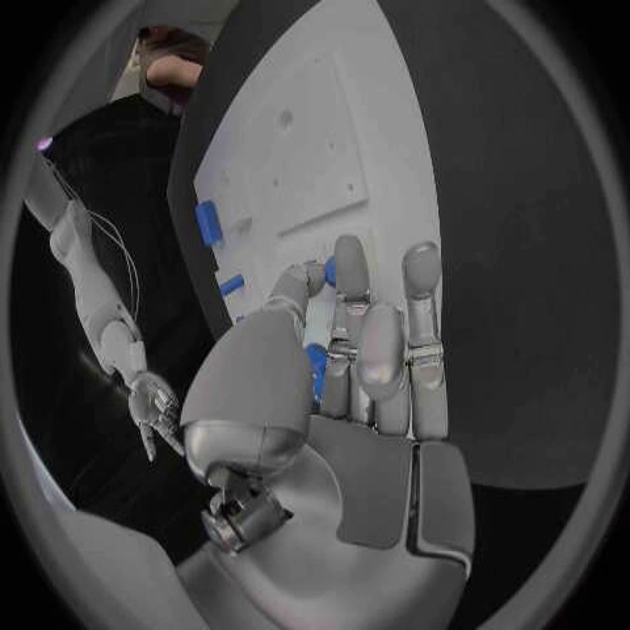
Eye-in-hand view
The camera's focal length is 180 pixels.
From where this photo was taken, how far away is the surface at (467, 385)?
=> about 12.9 centimetres
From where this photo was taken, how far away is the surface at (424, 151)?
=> about 8.7 centimetres
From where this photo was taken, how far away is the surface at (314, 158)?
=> about 12.8 centimetres
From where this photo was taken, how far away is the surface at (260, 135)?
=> about 14.8 centimetres
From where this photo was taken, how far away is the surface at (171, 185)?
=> about 41.0 centimetres
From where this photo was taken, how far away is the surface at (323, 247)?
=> about 16.1 centimetres
